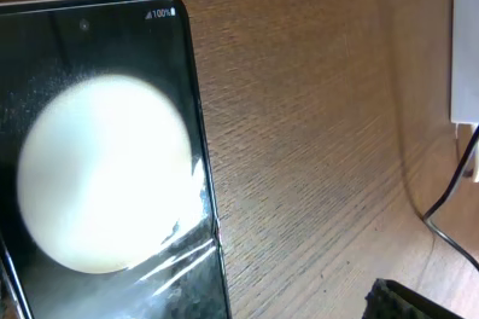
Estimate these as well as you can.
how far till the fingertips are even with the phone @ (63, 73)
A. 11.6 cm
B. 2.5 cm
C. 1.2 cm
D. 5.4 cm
B. 2.5 cm
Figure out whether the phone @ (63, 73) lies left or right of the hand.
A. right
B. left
B. left
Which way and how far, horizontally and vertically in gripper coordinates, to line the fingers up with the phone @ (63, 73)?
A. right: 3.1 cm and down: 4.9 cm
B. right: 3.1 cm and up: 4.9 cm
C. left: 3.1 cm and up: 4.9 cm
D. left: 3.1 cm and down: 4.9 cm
C. left: 3.1 cm and up: 4.9 cm
